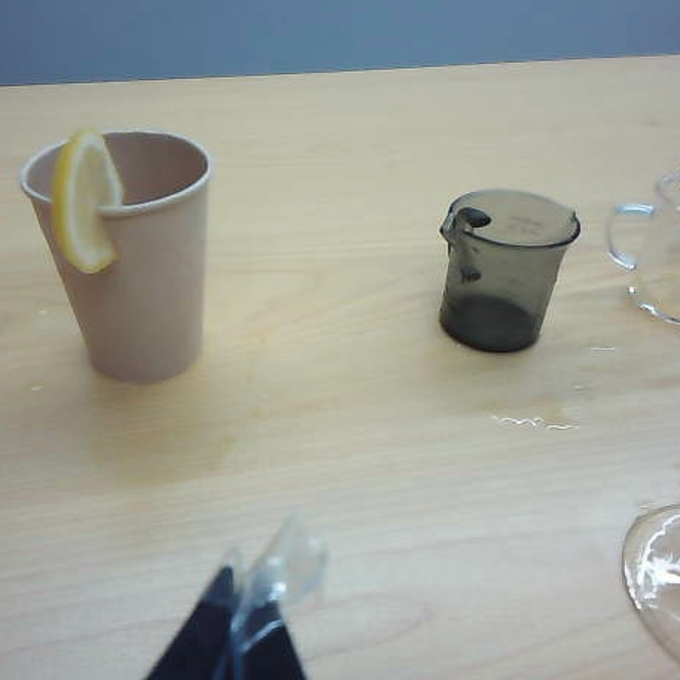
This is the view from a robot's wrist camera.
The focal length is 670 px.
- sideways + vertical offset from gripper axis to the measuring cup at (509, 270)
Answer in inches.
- It's 3.9 in to the right and 1.8 in down.
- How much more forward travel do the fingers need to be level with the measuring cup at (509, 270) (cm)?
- 21.2 cm.
